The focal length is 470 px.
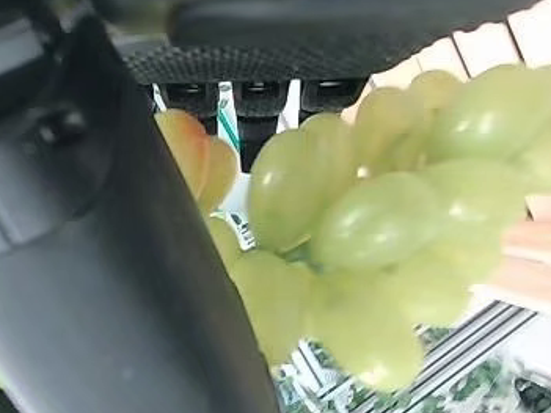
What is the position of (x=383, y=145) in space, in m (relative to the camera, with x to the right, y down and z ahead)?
(0.029, -0.017, 0.137)

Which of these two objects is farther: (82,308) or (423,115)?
(423,115)

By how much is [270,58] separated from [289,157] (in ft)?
0.153

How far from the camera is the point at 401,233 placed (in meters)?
0.122

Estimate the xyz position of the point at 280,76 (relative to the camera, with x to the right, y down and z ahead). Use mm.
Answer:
(0, -25, 91)

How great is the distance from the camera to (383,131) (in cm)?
13.8

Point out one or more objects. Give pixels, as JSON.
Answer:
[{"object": "grapes", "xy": [386, 211]}]

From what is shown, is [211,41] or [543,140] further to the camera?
[543,140]

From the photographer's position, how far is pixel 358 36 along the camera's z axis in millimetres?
70

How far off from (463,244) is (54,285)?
0.109 m

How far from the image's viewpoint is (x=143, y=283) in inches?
2.51

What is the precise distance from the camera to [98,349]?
6.5 cm

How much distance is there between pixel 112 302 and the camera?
62mm

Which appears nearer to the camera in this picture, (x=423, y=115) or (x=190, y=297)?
(x=190, y=297)

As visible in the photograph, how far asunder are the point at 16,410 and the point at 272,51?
0.130m

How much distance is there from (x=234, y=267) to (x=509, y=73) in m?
0.089

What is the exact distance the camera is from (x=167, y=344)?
0.071m

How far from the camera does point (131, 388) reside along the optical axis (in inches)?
2.78
